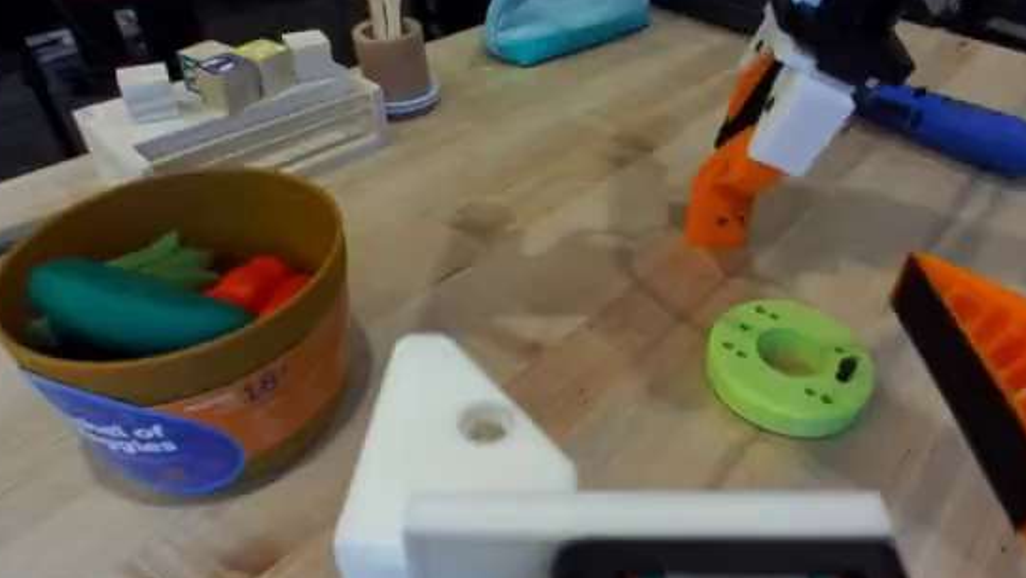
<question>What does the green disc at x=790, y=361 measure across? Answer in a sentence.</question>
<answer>A grasp on the green disc at x=790, y=361 requires a jaw opening of about 8.5 cm.</answer>
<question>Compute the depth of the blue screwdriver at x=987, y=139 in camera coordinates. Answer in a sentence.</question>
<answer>In camera coordinates, the blue screwdriver at x=987, y=139 has a depth of 56.3 cm.</answer>
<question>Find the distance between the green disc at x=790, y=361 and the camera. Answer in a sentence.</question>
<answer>Looking through the camera, the green disc at x=790, y=361 is about 39.2 cm away.</answer>
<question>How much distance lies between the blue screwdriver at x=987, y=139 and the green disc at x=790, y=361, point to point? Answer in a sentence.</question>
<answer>The distance from the blue screwdriver at x=987, y=139 to the green disc at x=790, y=361 is 31.5 cm.</answer>
